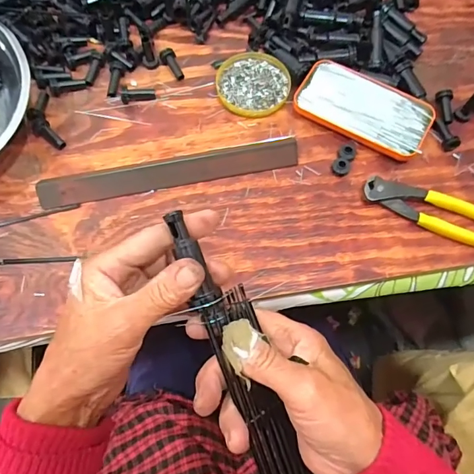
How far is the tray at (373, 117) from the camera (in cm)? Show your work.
Edges: (301, 82), (425, 138)
True size ≈ 14.9 cm
Apparent size = √((425 - 301)² + (138 - 82)²) = 136 px
Focal length ≈ 420 px
Depth = focal length × true size / apparent size = 420 × 14.9 / 136 = 46.0 cm
